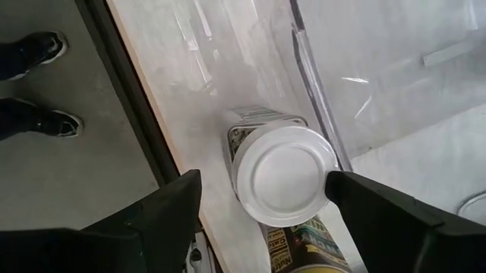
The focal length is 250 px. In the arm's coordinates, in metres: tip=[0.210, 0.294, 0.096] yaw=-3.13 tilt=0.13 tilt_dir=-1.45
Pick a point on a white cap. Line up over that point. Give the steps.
White cap: at (285, 159)
Where the gripper would land: (268, 170)
Error right in the image: about 0.008 m
Error up in the image: about 0.005 m
Image right, in the arm's axes = (cos(yaw), sin(yaw)) = (cos(-3.13), sin(-3.13)) = (-1.000, -0.012)
Image up, in the arm's axes = (-sin(yaw), cos(yaw)) = (0.012, -1.000)
Move = error right * image right + error up * image up = 0.008 * (-1.000, -0.012) + 0.005 * (0.012, -1.000) = (-0.008, -0.005) m
Goal = tip + move = (0.210, 0.294) + (-0.008, -0.005) = (0.202, 0.289) m
Distance to move = sqrt((-0.008)^2 + (-0.005)^2) = 0.009 m
Already lined up (within 0.02 m)? 0.009 < 0.02, so yes
